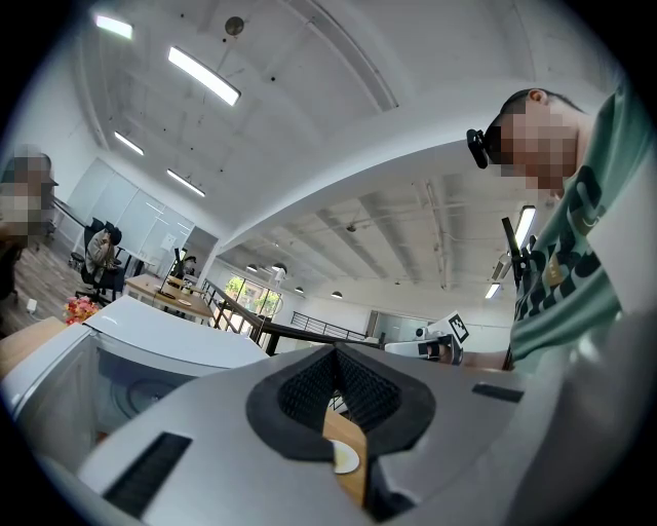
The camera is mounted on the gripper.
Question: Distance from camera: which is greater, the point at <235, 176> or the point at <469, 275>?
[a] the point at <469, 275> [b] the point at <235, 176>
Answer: a

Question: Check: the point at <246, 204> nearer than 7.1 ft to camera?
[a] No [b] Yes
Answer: a

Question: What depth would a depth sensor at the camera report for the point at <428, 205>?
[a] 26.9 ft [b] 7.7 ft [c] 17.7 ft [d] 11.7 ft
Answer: b

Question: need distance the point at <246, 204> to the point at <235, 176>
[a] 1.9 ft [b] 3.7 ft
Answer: b

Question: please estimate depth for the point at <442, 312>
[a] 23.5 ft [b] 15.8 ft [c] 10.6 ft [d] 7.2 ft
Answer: b

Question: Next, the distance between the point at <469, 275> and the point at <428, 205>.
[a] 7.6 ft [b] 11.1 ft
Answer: b

